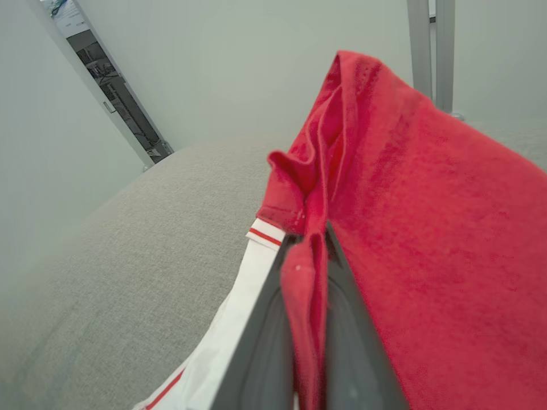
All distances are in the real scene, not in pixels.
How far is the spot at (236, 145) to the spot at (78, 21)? approx. 0.784 meters
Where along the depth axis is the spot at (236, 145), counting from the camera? approx. 0.503 meters
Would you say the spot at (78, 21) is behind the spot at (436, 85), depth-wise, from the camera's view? yes
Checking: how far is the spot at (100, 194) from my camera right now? approx. 0.879 meters
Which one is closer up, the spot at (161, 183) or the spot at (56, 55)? the spot at (161, 183)
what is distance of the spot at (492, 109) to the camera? approx. 0.524 meters
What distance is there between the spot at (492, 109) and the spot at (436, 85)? approx. 0.121 meters
